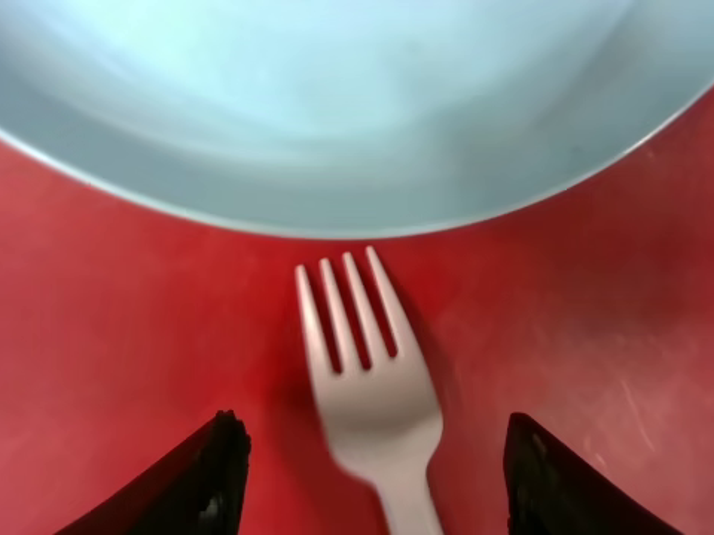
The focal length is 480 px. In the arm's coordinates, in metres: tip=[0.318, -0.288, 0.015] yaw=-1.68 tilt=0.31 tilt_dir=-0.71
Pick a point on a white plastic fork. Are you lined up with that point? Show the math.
White plastic fork: at (378, 406)
Spot straight below the gripper: (361, 406)
Error right in the image ≈ 0.004 m
Error up in the image ≈ -0.001 m
Image right, in the arm's axes = (cos(yaw), sin(yaw)) = (cos(-1.68), sin(-1.68)) = (-0.109, -0.994)
Image up, in the arm's axes = (-sin(yaw), cos(yaw)) = (0.994, -0.109)
Move = error right * image right + error up * image up = 0.004 * (-0.109, -0.994) + (-0.001) * (0.994, -0.109) = (-0.001, -0.004) m
New position = tip + move = (0.318, -0.288) + (-0.001, -0.004) = (0.317, -0.292) m
Distance to move = sqrt((-0.001)^2 + (-0.004)^2) = 0.004 m
Lined up (within 0.02 m)? 0.004 < 0.02, so yes
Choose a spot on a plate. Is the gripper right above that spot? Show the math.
Plate: at (265, 119)
Spot straight below the gripper: (361, 406)
Error right in the image ≈ -0.019 m
Error up in the image ≈ 0.061 m
Image right, in the arm's axes = (cos(yaw), sin(yaw)) = (cos(-1.68), sin(-1.68)) = (-0.109, -0.994)
Image up, in the arm's axes = (-sin(yaw), cos(yaw)) = (0.994, -0.109)
Move = error right * image right + error up * image up = -0.019 * (-0.109, -0.994) + 0.061 * (0.994, -0.109) = (0.063, 0.012) m
New position = tip + move = (0.318, -0.288) + (0.063, 0.012) = (0.381, -0.276) m
Distance to move = sqrt(0.063^2 + 0.012^2) = 0.064 m
Lined up (within 0.02 m)? 0.064 >= 0.02, so no
